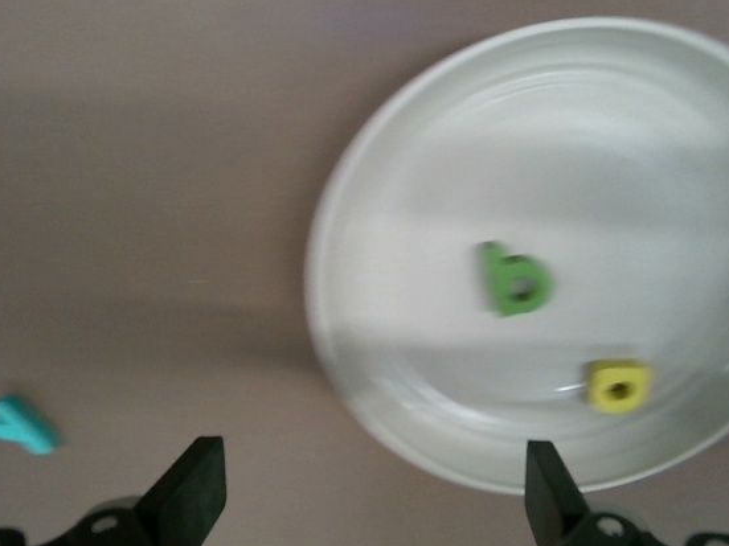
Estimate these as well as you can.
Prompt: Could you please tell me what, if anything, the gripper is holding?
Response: Nothing

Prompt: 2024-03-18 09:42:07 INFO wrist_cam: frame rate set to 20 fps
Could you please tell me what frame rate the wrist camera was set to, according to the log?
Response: 20 fps

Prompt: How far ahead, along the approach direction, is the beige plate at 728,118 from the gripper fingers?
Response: About 0.035 m

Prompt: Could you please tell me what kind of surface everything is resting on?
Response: A plain brownish surface

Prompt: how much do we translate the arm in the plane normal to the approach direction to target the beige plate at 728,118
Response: Right: 0.127 m, up: 0.111 m

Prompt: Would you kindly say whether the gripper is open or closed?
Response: Open

